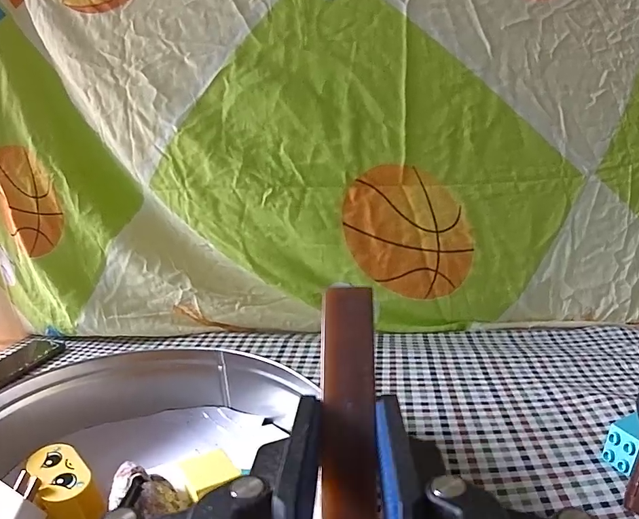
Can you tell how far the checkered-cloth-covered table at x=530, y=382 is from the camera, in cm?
Approximately 35.7cm.
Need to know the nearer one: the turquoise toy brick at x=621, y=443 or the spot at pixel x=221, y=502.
The nearer one is the spot at pixel x=221, y=502.
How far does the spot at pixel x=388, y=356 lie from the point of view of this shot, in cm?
I'd estimate 44.0cm.
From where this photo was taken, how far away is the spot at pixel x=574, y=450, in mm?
244mm or so.
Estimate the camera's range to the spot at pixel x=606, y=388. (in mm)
Depth: 325mm.
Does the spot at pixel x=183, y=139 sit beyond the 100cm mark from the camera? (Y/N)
N
